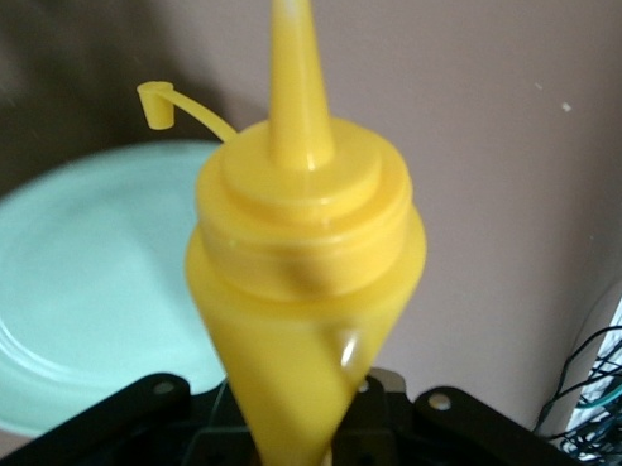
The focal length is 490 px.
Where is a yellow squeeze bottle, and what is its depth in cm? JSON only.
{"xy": [306, 251], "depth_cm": 7.7}
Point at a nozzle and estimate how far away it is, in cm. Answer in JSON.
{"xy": [301, 137], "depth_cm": 7.9}
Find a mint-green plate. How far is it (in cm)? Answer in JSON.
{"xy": [76, 307], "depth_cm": 24.2}
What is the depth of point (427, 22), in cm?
24.6
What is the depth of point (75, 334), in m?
0.250
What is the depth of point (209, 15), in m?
0.198
